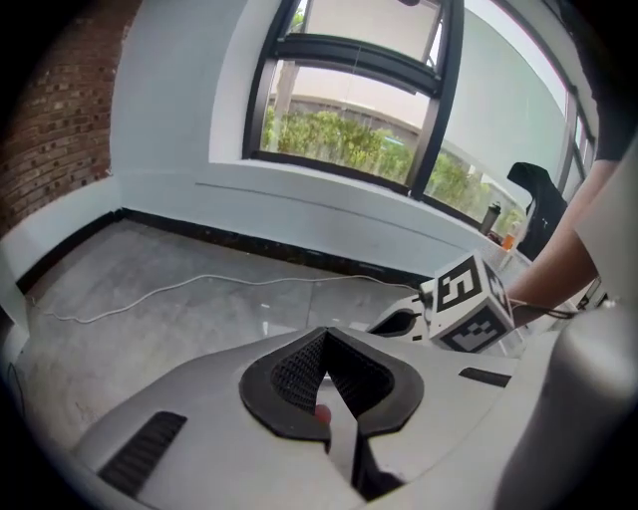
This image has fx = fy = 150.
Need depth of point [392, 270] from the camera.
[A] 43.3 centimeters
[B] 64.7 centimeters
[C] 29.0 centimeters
[B] 64.7 centimeters

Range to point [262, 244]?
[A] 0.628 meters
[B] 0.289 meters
[A] 0.628 meters

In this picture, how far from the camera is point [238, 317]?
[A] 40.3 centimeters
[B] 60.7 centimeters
[A] 40.3 centimeters

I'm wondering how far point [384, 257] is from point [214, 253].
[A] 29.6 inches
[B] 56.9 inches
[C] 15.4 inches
[A] 29.6 inches

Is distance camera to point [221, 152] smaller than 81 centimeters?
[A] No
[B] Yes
[B] Yes

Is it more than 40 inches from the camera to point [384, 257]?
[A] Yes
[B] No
[B] No

